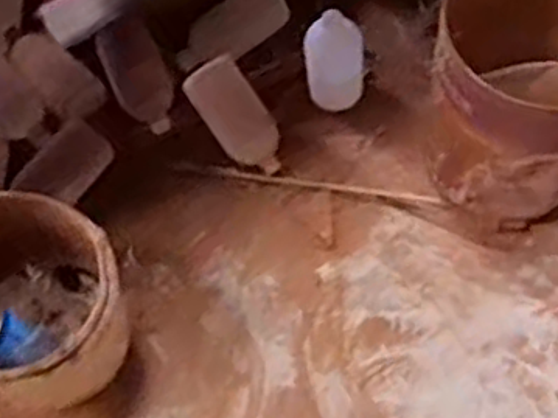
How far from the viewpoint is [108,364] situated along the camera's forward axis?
4.645ft

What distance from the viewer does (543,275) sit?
1.397 m

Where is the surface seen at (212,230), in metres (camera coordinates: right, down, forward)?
(-0.110, 0.036, 1.534)

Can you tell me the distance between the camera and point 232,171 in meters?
1.553

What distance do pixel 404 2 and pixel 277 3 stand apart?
0.248 metres

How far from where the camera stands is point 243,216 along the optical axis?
153.6 centimetres

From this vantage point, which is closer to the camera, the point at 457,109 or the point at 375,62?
the point at 457,109

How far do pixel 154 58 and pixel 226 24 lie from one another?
0.149 metres

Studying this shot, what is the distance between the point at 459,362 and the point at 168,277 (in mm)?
481

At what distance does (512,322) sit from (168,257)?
561 mm

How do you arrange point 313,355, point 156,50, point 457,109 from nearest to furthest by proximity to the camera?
point 457,109
point 313,355
point 156,50

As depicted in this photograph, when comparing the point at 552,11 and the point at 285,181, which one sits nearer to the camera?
the point at 552,11

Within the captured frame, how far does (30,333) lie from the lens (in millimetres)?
1327

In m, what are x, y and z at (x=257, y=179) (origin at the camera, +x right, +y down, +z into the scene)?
(-0.036, -0.050, 1.551)

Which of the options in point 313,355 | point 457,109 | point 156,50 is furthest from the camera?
point 156,50

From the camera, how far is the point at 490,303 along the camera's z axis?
1.421m

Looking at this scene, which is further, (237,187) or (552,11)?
(237,187)

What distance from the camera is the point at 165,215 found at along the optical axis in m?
1.537

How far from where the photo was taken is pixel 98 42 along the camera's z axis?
62.29 inches

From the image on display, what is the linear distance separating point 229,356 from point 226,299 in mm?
94

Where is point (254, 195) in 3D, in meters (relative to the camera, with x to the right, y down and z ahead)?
(-0.041, -0.023, 1.547)

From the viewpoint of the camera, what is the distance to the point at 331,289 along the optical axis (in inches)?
57.35

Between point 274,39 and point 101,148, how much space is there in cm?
36.7
